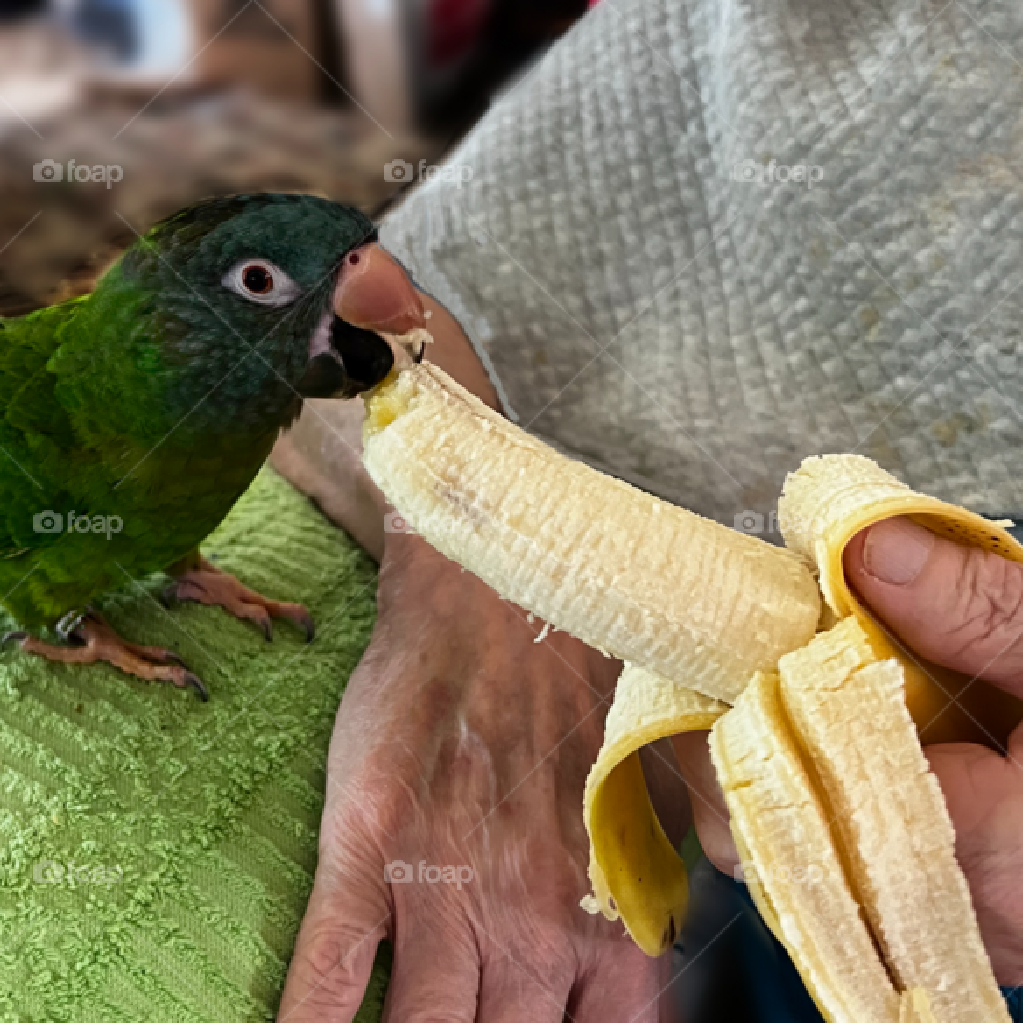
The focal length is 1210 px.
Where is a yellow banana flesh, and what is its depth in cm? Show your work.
Position in the image: (585, 540)
Edge pixels: (368, 421), (792, 649)
Span in pixels = sqrt((792 - 368)^2 + (649 - 421)^2) = 481 px
Actual span: about 9.5 cm
Distance from the camera = focal length * actual span / span in pixels = 1210 * 9.5 / 481 = 23.9 cm
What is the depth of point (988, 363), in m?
0.334
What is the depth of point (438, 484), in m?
0.244
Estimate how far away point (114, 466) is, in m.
0.338
